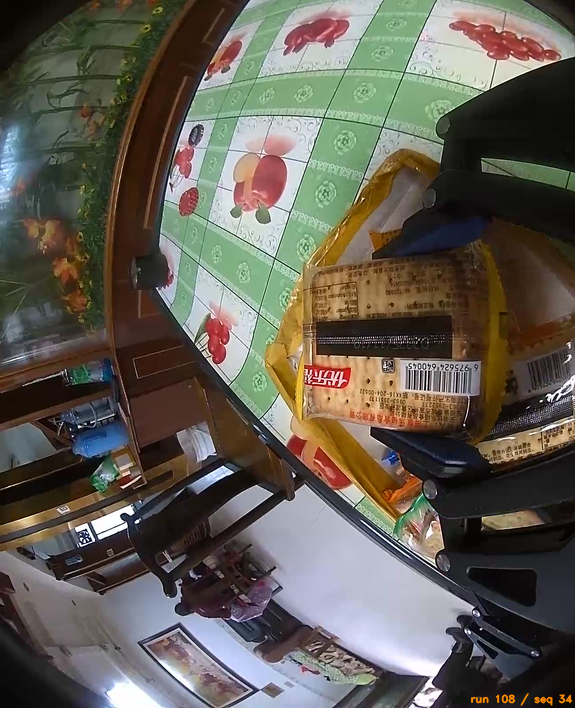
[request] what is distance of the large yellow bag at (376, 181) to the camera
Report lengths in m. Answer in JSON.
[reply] {"estimate_m": 0.131}
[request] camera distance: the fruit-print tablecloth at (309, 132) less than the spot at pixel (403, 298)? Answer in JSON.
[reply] {"estimate": false}
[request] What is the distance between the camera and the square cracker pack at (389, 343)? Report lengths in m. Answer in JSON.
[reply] {"estimate_m": 0.096}
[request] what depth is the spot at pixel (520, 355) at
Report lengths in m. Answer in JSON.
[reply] {"estimate_m": 0.085}
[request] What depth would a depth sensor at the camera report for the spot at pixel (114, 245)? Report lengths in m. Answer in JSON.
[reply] {"estimate_m": 0.811}
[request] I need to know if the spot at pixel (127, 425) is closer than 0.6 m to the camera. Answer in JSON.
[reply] {"estimate": false}
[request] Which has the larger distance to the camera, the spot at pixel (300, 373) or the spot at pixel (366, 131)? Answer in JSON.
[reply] {"estimate": "spot at pixel (366, 131)"}
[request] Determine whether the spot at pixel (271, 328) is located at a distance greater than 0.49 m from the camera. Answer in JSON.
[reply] {"estimate": false}
